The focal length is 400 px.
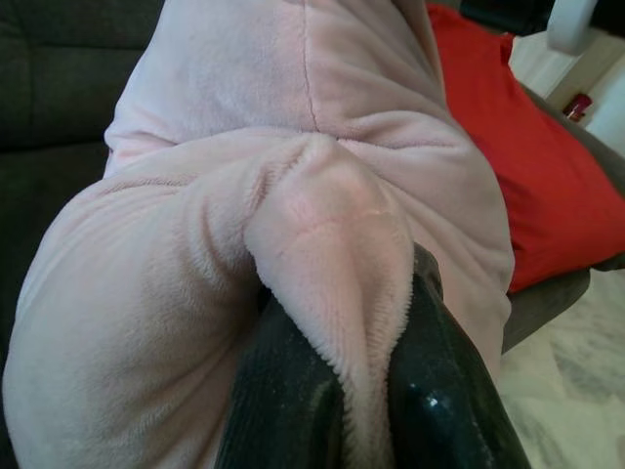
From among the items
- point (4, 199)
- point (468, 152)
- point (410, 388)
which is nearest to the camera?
point (410, 388)

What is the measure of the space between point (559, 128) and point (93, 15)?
0.897m

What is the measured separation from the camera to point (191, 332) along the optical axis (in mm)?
71

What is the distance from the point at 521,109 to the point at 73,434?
959mm

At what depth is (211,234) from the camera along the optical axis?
6.6 cm

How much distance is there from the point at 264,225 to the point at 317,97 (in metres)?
0.064

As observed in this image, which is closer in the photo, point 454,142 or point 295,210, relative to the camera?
point 295,210

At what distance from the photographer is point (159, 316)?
0.067 metres

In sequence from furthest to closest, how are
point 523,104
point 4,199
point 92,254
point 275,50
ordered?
1. point 523,104
2. point 4,199
3. point 275,50
4. point 92,254

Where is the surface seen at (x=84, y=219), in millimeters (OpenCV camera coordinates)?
(-62, -3, 106)

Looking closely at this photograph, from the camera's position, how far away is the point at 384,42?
0.131 meters

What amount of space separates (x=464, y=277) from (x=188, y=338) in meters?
0.090

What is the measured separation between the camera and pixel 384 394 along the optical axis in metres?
0.057

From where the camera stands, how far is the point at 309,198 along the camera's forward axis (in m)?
0.062

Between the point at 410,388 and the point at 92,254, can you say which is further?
the point at 92,254

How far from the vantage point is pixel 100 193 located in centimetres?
11.5

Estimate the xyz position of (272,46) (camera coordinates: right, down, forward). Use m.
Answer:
(-0.012, -0.052, 0.111)

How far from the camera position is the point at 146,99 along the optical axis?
0.461 feet

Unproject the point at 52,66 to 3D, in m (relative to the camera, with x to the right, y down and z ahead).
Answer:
(-0.332, -0.206, 0.496)

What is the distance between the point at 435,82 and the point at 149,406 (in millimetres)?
153

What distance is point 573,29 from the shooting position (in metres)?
0.124

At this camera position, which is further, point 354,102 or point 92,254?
point 354,102
